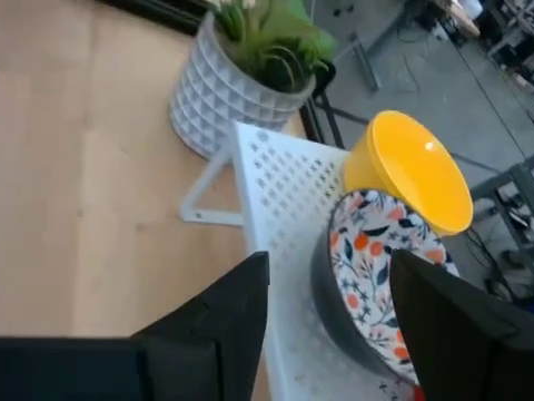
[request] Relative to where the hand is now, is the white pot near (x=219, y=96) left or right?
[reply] left
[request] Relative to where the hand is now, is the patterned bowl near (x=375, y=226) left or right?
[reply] right
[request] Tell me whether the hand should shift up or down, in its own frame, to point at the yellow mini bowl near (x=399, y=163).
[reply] down
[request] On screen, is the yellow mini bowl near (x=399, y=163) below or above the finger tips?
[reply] above
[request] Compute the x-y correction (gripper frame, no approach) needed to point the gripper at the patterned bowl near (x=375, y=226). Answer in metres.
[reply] 0.046 m right; 0.047 m down
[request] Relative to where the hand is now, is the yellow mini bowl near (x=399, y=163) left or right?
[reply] right
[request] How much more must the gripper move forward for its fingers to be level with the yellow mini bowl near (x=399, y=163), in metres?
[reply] 0.249 m
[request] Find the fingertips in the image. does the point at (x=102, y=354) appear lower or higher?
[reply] lower
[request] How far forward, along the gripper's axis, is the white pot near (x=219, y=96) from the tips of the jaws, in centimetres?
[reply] 27.1 cm
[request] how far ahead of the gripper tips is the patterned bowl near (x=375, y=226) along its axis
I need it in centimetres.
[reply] 13.2 cm
